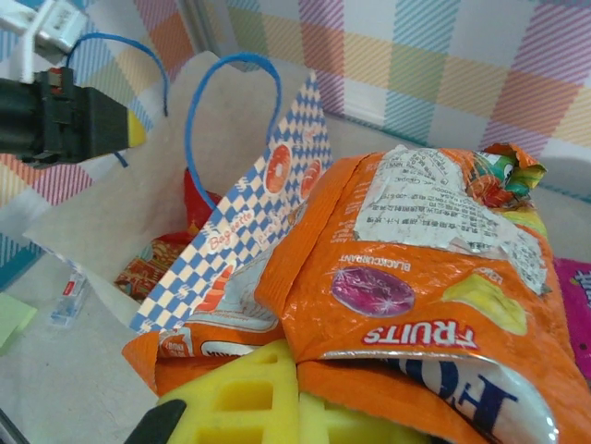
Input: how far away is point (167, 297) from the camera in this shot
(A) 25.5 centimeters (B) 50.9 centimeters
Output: A
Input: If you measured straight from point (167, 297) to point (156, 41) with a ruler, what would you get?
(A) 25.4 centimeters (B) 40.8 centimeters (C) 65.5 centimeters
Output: C
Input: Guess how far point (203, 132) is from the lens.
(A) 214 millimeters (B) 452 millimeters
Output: B
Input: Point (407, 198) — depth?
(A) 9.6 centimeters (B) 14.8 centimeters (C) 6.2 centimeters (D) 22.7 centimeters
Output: A
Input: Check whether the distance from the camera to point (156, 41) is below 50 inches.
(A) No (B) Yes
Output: B
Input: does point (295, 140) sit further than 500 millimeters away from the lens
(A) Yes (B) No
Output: B
